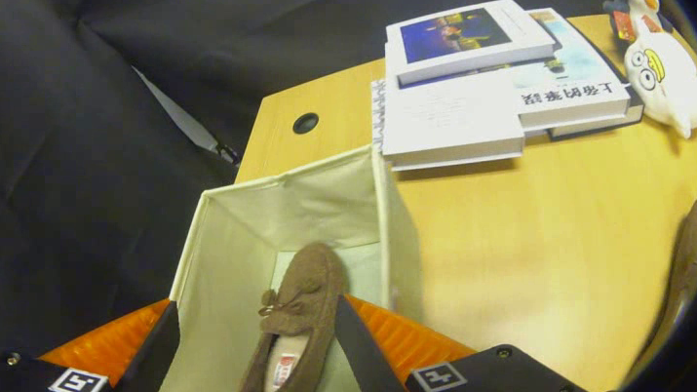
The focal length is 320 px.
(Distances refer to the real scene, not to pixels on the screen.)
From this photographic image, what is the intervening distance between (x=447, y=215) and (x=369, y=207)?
113 mm

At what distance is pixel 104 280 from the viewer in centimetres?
58.0

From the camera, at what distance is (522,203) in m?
0.330

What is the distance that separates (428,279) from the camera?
336 millimetres

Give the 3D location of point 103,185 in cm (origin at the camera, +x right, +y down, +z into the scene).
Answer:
(-58.0, -2.2, 60.6)

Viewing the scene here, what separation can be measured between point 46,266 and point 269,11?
0.827 meters

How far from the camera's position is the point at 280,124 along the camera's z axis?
0.662 meters

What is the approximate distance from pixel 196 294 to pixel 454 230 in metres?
0.285

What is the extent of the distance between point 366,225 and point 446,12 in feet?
1.383

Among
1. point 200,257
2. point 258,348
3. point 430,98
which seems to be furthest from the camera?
point 430,98

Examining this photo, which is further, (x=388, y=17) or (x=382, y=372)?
(x=388, y=17)

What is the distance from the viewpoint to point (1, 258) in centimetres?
33.2

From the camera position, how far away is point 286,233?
37.4 centimetres

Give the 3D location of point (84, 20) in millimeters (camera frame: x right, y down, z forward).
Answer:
(-671, -558, 514)

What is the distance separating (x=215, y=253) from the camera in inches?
12.15

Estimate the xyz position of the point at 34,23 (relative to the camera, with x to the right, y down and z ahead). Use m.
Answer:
(-0.717, -0.494, 0.371)

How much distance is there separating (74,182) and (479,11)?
0.907m

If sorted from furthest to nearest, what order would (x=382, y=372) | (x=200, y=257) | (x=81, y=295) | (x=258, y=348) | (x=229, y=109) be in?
1. (x=229, y=109)
2. (x=81, y=295)
3. (x=258, y=348)
4. (x=200, y=257)
5. (x=382, y=372)

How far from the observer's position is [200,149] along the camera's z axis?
917mm

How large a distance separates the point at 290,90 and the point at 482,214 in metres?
0.568

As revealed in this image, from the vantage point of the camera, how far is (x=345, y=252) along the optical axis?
1.273ft

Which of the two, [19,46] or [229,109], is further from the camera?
[229,109]

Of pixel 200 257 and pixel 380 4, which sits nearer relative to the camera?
pixel 200 257
